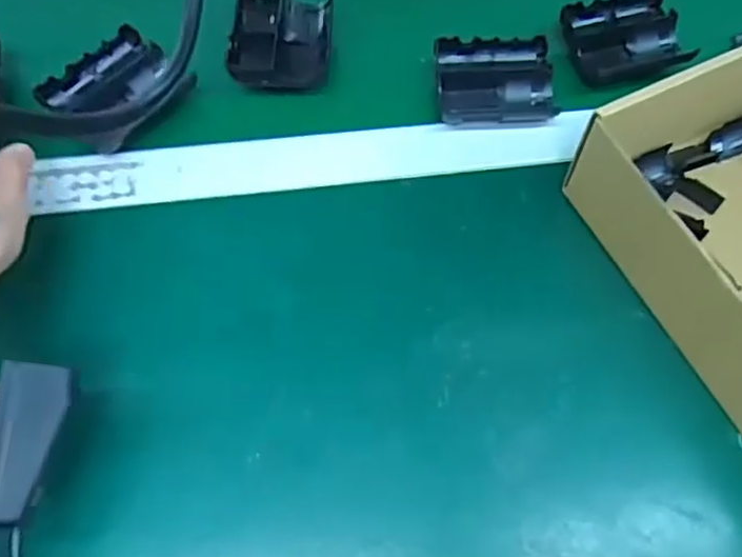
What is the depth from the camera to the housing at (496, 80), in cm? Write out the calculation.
Opposite edges: (435, 80), (552, 80)
Physical size across the line of sight ≈ 8.1 cm
Size in pixels = 552 − 435 = 117 px
Focal length ≈ 660 px
Distance = focal length × physical size / size in pixels = 660 × 8.1 / 117 = 45.7 cm
